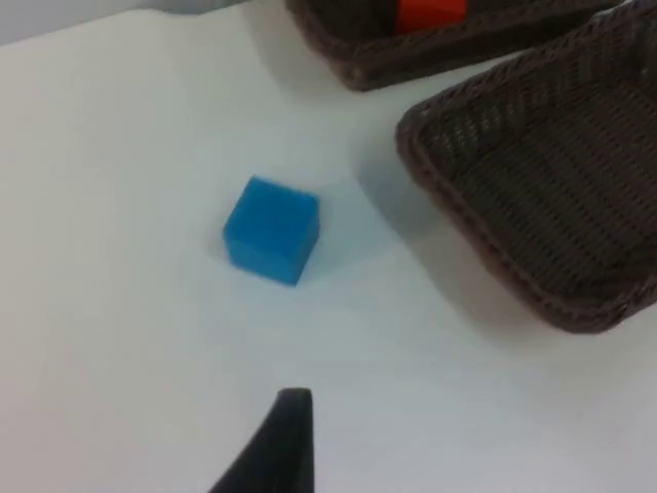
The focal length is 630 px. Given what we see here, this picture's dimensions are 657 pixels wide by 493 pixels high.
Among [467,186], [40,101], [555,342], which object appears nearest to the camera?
[555,342]

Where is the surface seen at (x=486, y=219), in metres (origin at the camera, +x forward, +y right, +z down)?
(0.452, 0.110, -0.028)

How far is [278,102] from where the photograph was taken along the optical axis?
20.29 inches

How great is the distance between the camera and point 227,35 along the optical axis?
0.548 m

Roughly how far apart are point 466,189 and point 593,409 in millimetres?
374

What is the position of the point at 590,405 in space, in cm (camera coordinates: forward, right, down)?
(10.4, 4.2, 2.4)

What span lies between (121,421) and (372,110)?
11.87 inches

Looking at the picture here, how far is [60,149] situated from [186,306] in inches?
6.65

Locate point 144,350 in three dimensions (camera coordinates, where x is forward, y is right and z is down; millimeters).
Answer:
(413, -123, 61)

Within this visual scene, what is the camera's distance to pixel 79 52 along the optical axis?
20.95 inches

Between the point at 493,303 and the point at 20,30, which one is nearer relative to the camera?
the point at 493,303

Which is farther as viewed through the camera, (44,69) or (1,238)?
(44,69)

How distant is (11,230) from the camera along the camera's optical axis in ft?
1.481

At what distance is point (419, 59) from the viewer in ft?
1.581

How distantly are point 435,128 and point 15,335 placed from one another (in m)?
0.315

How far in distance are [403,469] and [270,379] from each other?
100 mm

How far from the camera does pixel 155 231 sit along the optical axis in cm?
45.5

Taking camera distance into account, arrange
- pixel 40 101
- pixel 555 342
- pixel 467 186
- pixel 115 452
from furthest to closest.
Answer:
pixel 40 101 > pixel 467 186 > pixel 555 342 > pixel 115 452

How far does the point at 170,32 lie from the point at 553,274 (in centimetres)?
37.4

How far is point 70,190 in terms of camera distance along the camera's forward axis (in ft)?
1.538

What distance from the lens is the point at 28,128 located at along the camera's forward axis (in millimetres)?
493

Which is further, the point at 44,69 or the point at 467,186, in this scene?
the point at 44,69

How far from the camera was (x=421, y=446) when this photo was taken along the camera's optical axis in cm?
39.1
